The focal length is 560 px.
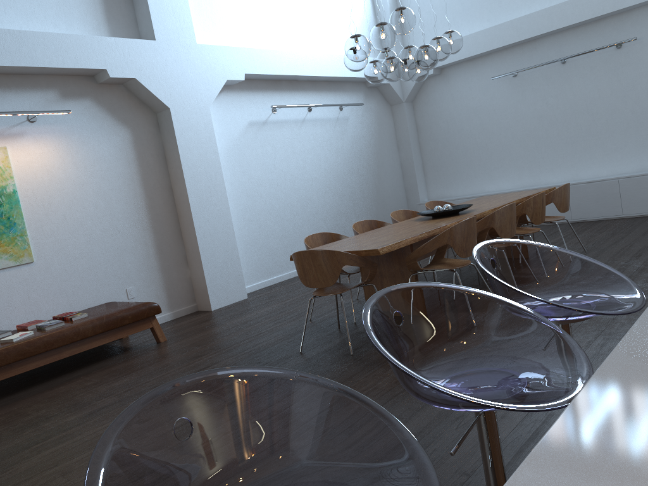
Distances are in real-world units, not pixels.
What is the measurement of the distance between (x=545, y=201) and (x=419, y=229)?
1559mm

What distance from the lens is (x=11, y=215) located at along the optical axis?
5.68 m

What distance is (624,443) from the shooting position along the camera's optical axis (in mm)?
823

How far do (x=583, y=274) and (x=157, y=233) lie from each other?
5.77 meters

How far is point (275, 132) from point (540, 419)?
6540 mm

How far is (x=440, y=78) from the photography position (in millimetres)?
10353

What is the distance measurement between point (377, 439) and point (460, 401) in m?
0.21

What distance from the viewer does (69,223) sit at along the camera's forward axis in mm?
6112

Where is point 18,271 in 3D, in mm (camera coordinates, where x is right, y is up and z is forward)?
(-3104, -292, 5694)

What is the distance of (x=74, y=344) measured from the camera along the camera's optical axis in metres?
5.21

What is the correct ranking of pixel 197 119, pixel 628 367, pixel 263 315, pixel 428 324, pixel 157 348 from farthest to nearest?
pixel 197 119
pixel 263 315
pixel 157 348
pixel 428 324
pixel 628 367

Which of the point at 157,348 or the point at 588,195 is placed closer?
the point at 157,348

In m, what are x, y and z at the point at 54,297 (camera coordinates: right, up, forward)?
(-2.86, -0.57, 5.94)

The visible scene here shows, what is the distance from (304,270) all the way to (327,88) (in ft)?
18.9

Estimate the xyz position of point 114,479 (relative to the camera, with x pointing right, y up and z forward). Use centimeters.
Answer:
(-30, -34, 81)

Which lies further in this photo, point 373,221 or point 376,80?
point 373,221

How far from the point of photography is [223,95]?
25.6 ft

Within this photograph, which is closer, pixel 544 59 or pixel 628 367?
pixel 628 367

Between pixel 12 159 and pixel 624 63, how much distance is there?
8.32 meters

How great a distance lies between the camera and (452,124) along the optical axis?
1038 cm

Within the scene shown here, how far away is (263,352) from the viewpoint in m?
4.79

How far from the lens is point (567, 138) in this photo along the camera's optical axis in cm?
912

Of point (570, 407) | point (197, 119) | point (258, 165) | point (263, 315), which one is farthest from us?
point (258, 165)
